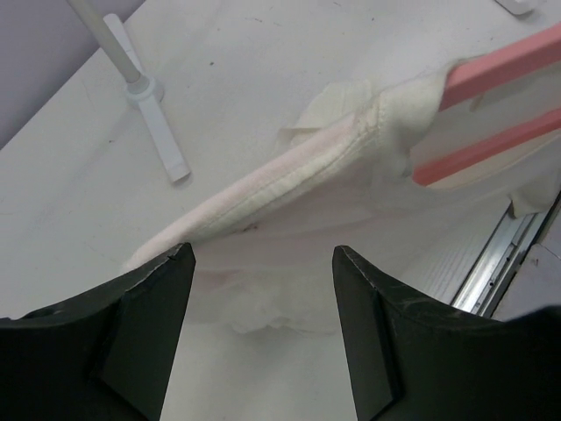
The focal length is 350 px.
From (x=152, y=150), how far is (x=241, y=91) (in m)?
0.17

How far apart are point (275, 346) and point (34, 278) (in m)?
0.36

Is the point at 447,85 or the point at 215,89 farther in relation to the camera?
the point at 215,89

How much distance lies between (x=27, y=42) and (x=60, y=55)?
5.5 centimetres

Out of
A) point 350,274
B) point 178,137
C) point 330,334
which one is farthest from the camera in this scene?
point 178,137

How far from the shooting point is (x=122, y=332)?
0.09m

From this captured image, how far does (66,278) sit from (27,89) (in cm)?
34.6

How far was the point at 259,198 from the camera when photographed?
137 mm

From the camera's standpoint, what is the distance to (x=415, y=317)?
0.07m

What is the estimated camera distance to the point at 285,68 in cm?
53.8

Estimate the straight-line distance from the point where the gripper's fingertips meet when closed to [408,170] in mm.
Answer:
74

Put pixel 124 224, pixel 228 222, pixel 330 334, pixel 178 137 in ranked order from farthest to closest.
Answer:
pixel 178 137 → pixel 124 224 → pixel 330 334 → pixel 228 222

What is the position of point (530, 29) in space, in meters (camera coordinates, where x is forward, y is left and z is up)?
(0.489, -0.368, 0.264)

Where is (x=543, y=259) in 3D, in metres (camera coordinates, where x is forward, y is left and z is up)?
(0.388, -0.307, -0.052)

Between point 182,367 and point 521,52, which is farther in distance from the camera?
point 182,367

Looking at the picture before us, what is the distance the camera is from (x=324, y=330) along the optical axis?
0.40 metres

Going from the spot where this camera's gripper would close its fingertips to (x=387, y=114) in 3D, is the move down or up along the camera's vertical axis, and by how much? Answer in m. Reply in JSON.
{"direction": "up", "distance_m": 0.053}

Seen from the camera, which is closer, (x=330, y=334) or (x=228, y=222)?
(x=228, y=222)

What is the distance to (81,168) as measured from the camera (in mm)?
540

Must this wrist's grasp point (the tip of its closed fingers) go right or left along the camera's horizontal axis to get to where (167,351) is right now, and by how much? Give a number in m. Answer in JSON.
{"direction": "left", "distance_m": 0.032}

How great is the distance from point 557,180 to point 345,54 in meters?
0.33

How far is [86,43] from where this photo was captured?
617mm

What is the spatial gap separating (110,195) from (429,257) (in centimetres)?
45.2

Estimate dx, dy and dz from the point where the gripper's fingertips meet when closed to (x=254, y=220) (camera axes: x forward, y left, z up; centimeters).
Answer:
(-0.3, 0.3, 1.4)

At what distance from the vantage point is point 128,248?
1.576 ft

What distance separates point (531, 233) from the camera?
0.40 m

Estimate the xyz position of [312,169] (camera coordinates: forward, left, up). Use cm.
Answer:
(13.1, -1.5, 1.7)
